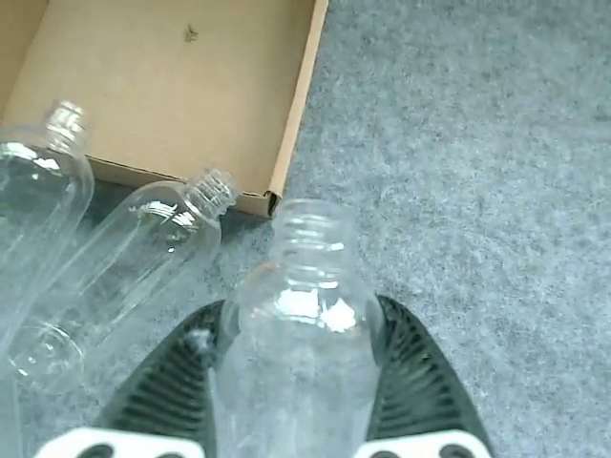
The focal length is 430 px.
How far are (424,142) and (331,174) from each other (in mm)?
57

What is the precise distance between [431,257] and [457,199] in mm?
36

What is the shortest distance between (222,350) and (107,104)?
0.17 m

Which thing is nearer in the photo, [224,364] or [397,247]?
[224,364]

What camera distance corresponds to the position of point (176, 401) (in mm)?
87

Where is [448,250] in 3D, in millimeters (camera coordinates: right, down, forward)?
(70, 11, 229)

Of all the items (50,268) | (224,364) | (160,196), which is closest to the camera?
(224,364)

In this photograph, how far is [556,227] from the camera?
0.787 ft

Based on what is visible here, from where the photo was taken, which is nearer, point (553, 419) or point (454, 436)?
point (454, 436)

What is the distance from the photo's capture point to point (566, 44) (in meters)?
0.27

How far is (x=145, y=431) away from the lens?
78 millimetres

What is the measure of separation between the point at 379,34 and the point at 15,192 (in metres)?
0.20

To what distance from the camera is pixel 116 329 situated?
200 millimetres

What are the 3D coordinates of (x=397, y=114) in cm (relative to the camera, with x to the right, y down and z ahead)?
(4.6, -6.6, 24.4)

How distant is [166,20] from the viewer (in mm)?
239

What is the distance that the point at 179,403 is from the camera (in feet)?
0.28

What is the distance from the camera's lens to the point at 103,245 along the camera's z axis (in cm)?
20.8
